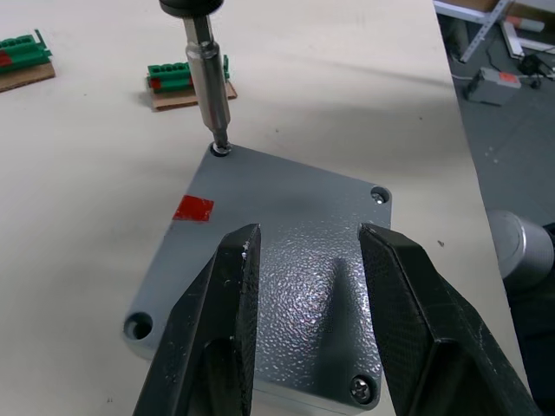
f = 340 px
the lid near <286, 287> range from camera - 100 mm
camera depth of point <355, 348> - 95 mm
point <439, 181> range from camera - 193 mm
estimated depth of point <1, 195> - 150 mm
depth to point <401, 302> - 68 mm
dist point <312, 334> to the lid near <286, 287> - 15 mm
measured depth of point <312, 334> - 95 mm
